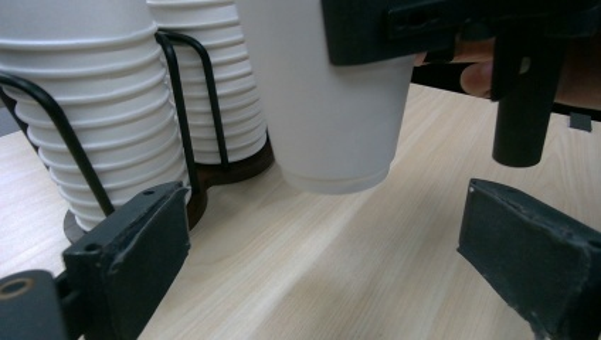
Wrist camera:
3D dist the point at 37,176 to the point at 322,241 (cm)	28.6
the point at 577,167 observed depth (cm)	29.9
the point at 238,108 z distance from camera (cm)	25.9
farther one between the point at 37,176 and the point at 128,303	point at 37,176
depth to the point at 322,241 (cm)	23.0
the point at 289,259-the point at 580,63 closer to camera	point at 580,63
